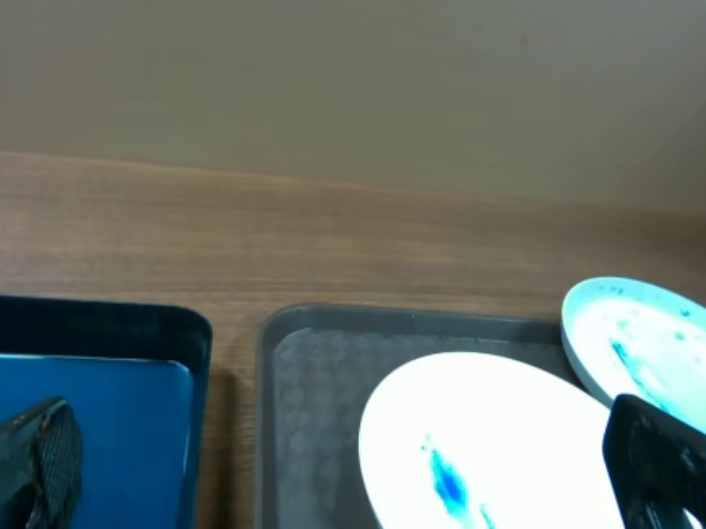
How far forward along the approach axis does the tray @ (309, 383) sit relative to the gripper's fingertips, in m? About 0.192 meters.
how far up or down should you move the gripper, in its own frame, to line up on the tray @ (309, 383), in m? Down 0.160 meters.
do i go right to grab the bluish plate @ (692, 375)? Yes.
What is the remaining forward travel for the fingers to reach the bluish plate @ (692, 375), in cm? About 24.8 centimeters.
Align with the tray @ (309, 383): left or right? Left.
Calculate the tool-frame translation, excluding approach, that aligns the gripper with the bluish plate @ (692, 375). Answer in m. Right 0.271 meters / down 0.202 meters.
